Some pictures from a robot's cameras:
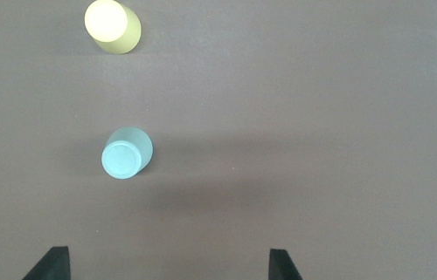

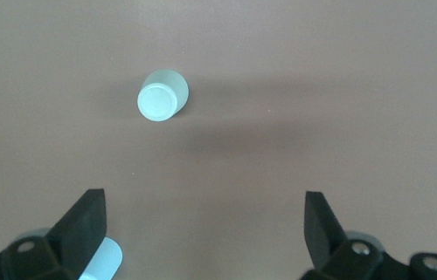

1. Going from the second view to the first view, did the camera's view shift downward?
no
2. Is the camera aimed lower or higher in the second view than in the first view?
lower
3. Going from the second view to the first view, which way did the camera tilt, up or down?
up
